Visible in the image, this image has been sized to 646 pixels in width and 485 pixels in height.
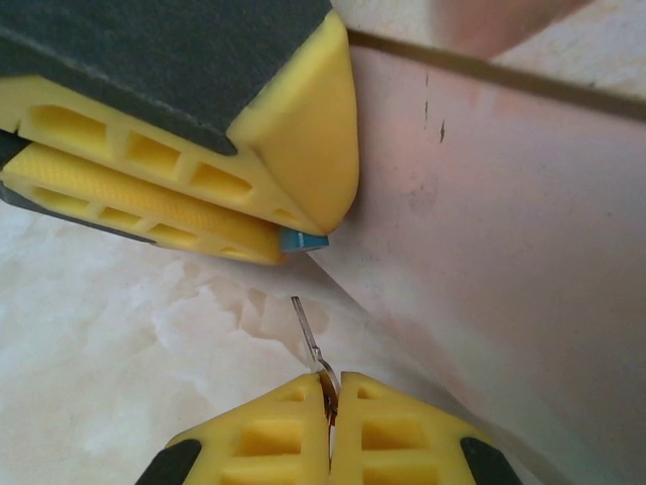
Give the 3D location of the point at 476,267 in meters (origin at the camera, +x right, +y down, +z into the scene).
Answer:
(0.029, 0.004, 0.076)

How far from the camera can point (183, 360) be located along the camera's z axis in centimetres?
15.8

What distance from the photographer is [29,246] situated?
199 mm

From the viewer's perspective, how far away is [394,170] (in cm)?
8.7

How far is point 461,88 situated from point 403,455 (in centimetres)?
5.8

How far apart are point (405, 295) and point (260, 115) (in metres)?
0.06

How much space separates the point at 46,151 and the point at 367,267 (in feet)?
0.26

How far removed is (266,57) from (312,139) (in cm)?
1.6

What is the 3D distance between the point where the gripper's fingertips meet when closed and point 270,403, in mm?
21

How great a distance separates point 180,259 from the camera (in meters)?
0.19

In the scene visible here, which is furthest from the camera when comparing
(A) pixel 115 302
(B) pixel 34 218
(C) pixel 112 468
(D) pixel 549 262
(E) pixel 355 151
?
(B) pixel 34 218

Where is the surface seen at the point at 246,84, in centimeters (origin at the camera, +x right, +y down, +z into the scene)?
(-1.2, -2.5, 6.0)

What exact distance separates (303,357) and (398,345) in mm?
39

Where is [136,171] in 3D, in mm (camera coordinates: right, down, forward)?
(-32, -13, 67)

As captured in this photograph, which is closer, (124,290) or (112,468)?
(112,468)

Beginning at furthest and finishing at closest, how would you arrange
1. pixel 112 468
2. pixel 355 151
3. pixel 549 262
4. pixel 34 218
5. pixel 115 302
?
pixel 34 218 → pixel 115 302 → pixel 112 468 → pixel 355 151 → pixel 549 262

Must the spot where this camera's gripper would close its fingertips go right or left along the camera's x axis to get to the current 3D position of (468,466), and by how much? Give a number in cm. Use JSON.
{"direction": "right", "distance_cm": 2.1}

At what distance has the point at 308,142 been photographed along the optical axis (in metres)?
0.07

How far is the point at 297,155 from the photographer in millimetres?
69

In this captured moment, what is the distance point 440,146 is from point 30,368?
6.84 inches

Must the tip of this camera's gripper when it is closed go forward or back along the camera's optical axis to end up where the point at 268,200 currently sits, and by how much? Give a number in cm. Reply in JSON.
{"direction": "back", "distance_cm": 2.1}

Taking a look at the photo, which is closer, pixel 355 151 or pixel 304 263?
pixel 355 151

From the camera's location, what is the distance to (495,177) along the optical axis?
0.209 ft

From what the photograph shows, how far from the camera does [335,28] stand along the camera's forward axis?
7.1cm

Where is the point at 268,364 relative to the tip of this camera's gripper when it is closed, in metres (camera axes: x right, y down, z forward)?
(-0.022, 0.011, 0.064)

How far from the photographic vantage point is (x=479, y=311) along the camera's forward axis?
80 mm

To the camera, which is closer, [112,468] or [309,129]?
[309,129]
